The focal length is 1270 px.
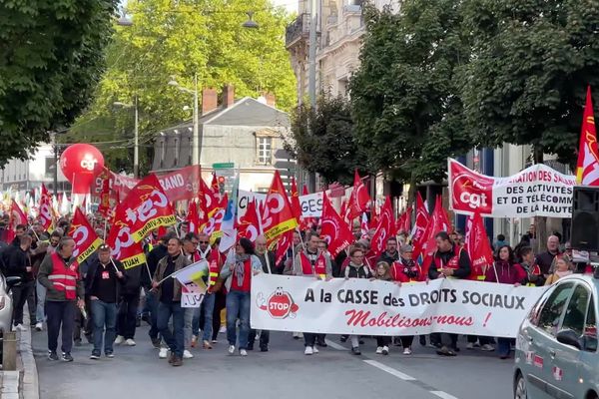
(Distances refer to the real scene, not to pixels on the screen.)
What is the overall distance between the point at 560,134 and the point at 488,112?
1382 millimetres

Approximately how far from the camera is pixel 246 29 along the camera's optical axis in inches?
2736

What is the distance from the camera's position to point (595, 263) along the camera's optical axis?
33.0 ft

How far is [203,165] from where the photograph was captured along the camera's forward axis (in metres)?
79.5

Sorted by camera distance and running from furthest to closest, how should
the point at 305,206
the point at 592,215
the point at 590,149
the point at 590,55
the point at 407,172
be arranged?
the point at 407,172
the point at 305,206
the point at 590,55
the point at 590,149
the point at 592,215

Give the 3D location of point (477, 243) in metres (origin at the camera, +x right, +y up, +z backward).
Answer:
(2.51, -0.63, -17.84)

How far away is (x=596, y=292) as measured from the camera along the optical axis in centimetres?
955

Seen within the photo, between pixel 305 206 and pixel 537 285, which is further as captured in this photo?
pixel 305 206

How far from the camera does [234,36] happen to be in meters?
69.4

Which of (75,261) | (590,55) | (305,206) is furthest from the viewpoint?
(305,206)

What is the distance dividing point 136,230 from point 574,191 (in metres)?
8.58

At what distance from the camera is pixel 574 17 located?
2070cm

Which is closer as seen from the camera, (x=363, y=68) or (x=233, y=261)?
(x=233, y=261)

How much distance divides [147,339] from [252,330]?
2.11 m

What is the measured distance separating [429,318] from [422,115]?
48.1 feet

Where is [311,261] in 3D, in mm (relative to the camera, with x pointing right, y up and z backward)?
(183, -917, -18609)

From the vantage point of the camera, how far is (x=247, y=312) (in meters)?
17.4

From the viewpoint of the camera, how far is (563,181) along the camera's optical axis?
62.5 feet

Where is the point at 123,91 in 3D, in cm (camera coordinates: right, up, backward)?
(-966, 594, -6944)

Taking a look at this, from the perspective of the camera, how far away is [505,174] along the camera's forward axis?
36.5 m

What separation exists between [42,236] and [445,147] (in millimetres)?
11608

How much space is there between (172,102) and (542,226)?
153 ft
